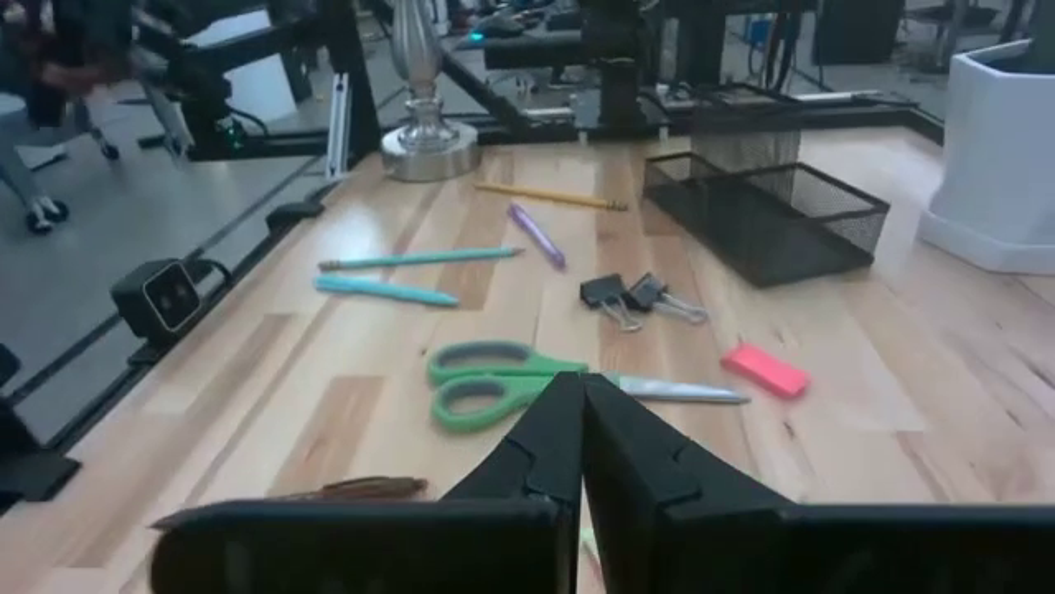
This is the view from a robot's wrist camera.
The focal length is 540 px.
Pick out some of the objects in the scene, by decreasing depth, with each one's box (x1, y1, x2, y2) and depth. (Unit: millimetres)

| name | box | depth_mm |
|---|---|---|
| silver lamp base | [381, 122, 481, 182] | 649 |
| purple pen | [508, 205, 565, 271] | 537 |
| light blue pen | [315, 276, 460, 307] | 461 |
| black mesh tray | [645, 153, 889, 287] | 409 |
| black binder clip | [580, 274, 643, 332] | 405 |
| black binder clip | [625, 272, 709, 323] | 397 |
| small black camera | [110, 259, 203, 346] | 391 |
| white plant pot | [920, 41, 1055, 274] | 386 |
| green scissors | [429, 342, 750, 432] | 344 |
| pink eraser | [722, 343, 809, 399] | 314 |

